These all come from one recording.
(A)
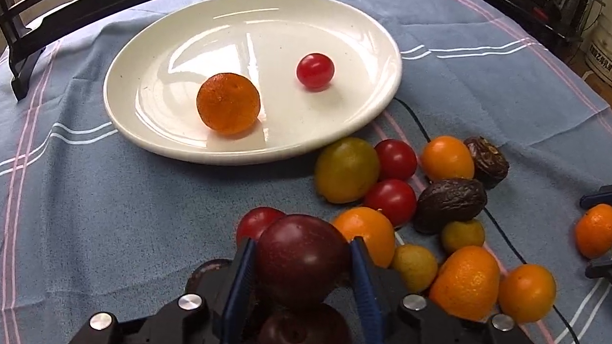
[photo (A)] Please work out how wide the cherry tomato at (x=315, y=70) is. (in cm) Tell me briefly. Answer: Best guess: 2.9cm.
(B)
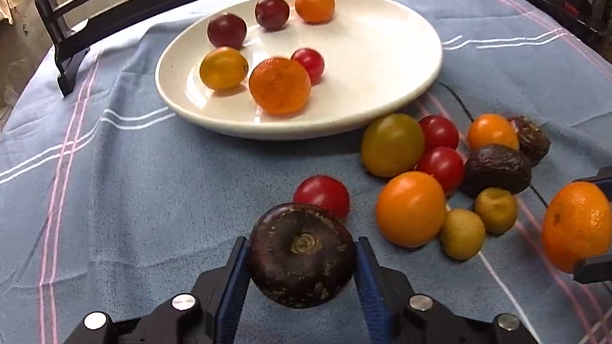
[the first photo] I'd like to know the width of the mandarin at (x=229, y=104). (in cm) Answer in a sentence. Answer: I'd say 4.3cm.
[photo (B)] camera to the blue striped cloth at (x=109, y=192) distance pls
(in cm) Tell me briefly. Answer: About 18.4cm.
